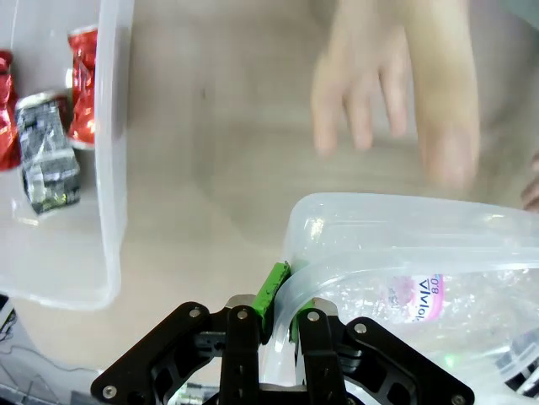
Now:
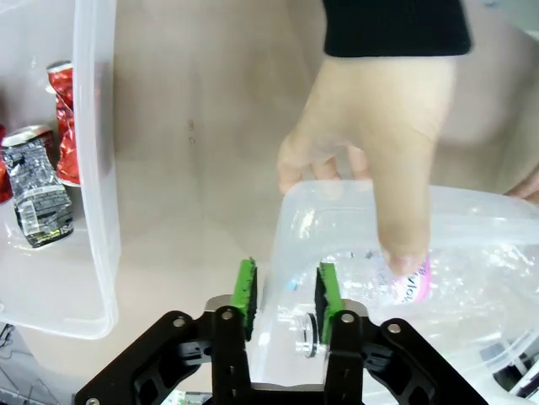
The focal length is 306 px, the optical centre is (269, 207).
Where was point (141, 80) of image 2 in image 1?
[156, 50]
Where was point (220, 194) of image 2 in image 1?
[229, 164]
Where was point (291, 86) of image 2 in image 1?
[302, 59]
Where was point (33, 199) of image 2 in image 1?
[42, 165]
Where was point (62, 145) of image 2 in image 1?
[76, 108]
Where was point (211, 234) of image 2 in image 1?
[219, 206]
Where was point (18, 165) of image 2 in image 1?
[30, 129]
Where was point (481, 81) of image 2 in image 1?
[484, 63]
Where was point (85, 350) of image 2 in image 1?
[85, 332]
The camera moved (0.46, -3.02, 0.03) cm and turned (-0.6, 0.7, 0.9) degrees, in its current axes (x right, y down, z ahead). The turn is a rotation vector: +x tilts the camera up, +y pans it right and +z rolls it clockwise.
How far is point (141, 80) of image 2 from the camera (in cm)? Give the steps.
In image 1: (156, 50)
Lens distortion: too large to triangulate
Depth ≈ 22.3 cm
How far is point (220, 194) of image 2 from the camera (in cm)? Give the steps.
In image 1: (229, 164)
Lens distortion: small
Corrected for the turn = (229, 164) rotated by (0.6, -0.7, -0.9) degrees = (224, 161)
Disparity in y = 161 - 194 = -33 px
Pixels from centre = 161 - 207 = -46 px
Depth = (focal length · move down - pixels from centre · move ahead) / disparity = (306 · (-3.02) - (-46) · 0.03) / (-33) = (-924.12 - (-1.38)) / (-33) = -922.74 / (-33) = 28.0 cm
